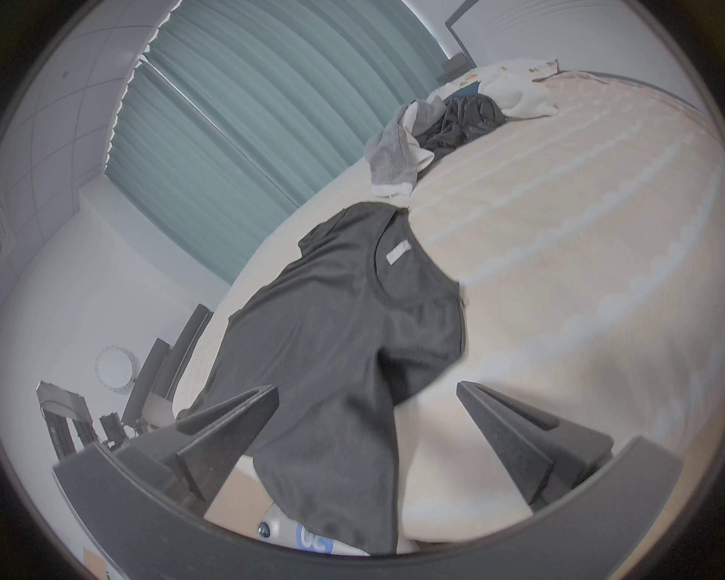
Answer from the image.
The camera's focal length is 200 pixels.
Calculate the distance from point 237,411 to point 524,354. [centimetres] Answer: 14.8 centimetres
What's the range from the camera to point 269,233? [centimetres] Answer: 189.6 centimetres
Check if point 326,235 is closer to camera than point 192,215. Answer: yes
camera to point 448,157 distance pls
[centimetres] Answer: 32.0 centimetres
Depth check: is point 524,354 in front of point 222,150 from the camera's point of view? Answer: yes
